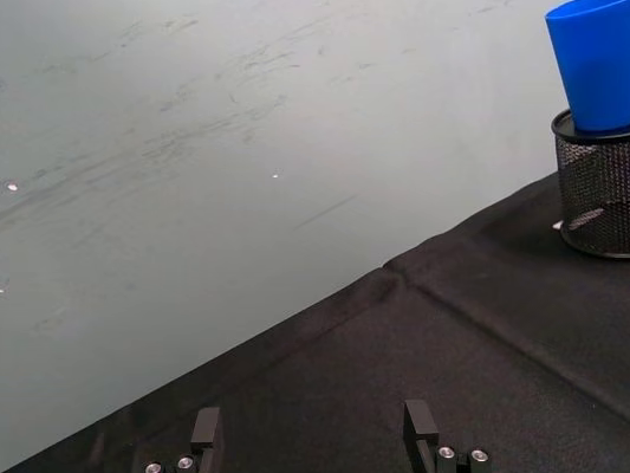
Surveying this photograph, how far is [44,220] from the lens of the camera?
1.899 feet

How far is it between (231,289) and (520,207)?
0.427m

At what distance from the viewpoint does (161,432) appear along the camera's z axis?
1.148 ft

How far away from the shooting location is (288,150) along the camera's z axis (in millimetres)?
681

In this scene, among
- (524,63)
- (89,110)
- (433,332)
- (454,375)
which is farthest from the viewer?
(524,63)

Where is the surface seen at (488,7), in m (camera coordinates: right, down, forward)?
(0.274, -0.362, 0.742)

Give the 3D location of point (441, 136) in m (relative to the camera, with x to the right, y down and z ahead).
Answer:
(0.208, -0.165, 0.777)

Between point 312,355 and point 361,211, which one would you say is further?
point 361,211

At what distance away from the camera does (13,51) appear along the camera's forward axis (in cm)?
51.8

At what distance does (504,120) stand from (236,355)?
64.8cm

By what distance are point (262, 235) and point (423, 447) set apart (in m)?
0.564

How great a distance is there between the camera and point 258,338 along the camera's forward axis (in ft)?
1.358

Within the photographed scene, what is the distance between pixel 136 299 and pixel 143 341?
6.8 cm

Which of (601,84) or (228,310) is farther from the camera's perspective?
(228,310)

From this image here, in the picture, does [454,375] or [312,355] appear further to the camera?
[312,355]

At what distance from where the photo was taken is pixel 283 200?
70.0 cm

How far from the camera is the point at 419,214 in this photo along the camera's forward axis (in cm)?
80.5

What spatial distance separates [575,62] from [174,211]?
50.0 centimetres

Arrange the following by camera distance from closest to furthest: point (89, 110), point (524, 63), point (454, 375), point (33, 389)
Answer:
point (454, 375) → point (89, 110) → point (33, 389) → point (524, 63)

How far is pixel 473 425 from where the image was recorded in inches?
10.63

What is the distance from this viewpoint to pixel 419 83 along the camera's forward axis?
732 millimetres

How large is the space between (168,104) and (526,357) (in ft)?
1.667

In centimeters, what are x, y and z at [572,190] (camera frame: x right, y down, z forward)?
(19.2, -3.4, 35.4)
